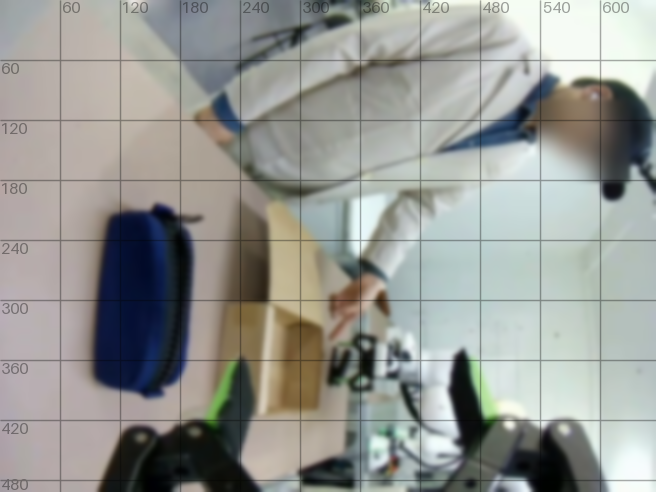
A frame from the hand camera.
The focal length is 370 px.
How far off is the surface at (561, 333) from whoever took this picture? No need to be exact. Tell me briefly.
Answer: 2.8 m.
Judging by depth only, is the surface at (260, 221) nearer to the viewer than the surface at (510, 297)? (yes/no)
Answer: yes
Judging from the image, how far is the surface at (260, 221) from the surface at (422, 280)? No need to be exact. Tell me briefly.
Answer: About 2.9 m.
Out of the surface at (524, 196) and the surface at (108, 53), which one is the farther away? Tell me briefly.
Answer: The surface at (524, 196).
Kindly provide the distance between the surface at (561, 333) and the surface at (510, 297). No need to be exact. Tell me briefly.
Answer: ~0.6 m
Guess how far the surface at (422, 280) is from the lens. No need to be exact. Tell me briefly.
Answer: Depth: 3.5 m.
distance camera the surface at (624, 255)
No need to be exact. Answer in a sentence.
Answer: It's roughly 2.1 m from the lens.
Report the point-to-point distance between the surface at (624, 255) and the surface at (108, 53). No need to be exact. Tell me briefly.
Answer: 3.0 m
